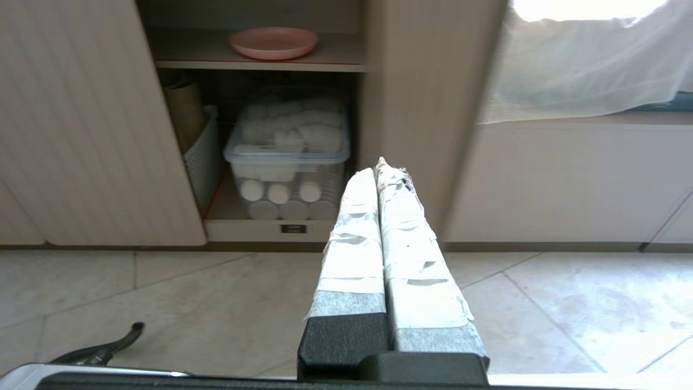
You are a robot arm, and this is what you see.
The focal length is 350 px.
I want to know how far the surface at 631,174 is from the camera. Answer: 33.1 inches or so.
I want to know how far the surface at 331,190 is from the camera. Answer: 35.3 inches or so.
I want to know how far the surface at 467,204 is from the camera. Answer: 35.0 inches or so.
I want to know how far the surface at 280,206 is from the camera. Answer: 36.8 inches or so.
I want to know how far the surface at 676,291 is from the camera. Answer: 36.3 inches or so.
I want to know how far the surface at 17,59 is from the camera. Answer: 24.2 inches or so.
